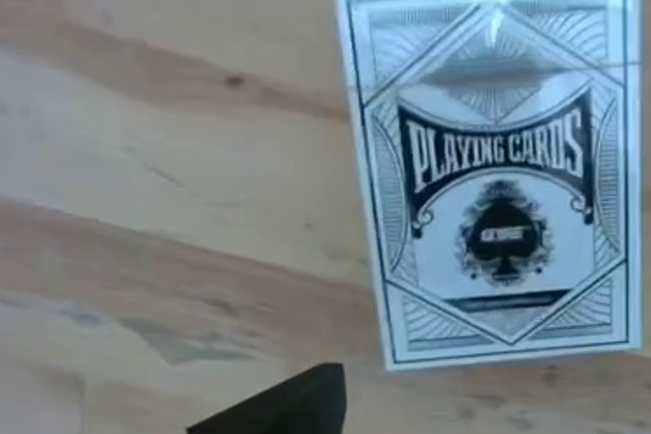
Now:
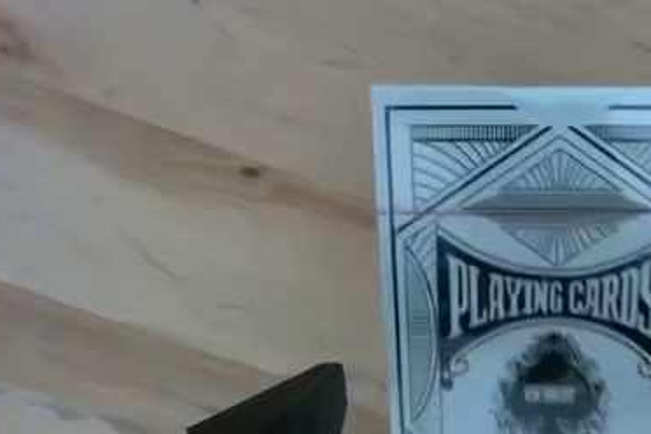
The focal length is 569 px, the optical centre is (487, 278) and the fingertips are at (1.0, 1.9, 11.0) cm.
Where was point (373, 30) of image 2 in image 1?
out of view
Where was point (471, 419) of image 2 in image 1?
[440, 263]
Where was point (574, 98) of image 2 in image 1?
out of view
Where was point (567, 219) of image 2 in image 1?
[501, 82]
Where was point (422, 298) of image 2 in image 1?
[390, 161]
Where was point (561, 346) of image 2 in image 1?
[506, 191]
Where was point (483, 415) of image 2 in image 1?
[450, 258]
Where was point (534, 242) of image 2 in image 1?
[477, 104]
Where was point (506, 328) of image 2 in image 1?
[461, 179]
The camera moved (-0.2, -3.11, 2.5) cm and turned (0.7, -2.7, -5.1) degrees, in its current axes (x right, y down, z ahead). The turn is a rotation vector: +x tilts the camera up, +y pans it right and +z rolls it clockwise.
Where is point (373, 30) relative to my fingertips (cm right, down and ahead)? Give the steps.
Same point in image 1: out of view, so can't triangulate
Estimated depth ≈ 11.4 cm
Right of the camera = (x - centre x) × depth / focal length = (373 - 487) × 11.4 / 569 = -2.3 cm
Down from the camera = (y - centre y) × depth / focal length = (30 - 278) × 11.4 / 569 = -5.0 cm
Offset = (right, down, depth) - fingertips = (-2.3, -5.0, 11.4) - (1.0, 1.9, 11.0) = (-3.3, -6.9, 0.4) cm
Would the fingertips close on that exact spot? no
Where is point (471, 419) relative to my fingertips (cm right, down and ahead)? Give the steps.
Same point in image 1: (440, 263)
Lens distortion: small
Corrected for the turn = (440, 263) rotated by (-0.7, 2.7, 5.1) degrees = (468, 267)
Disparity in y = 267 - 419 = -152 px
Pixels from centre = 267 - 278 = -11 px
Depth = (focal length × move down - pixels from centre × move ahead) / disparity = (569 × (-3.11) - (-11) × 2.5) / (-152) = (-1769.59 - (-27.5)) / (-152) = -1742.09 / (-152) = 11.5 cm
Right of the camera = (x - centre x) × depth / focal length = (471 - 487) × 11.5 / 569 = -0.3 cm
Down from the camera = (y - centre y) × depth / focal length = (419 - 278) × 11.5 / 569 = 2.8 cm
Offset = (right, down, depth) - fingertips = (-0.3, 2.8, 11.5) - (1.0, 1.9, 11.0) = (-1.3, 0.9, 0.5) cm
Would the fingertips close on that exact spot? yes
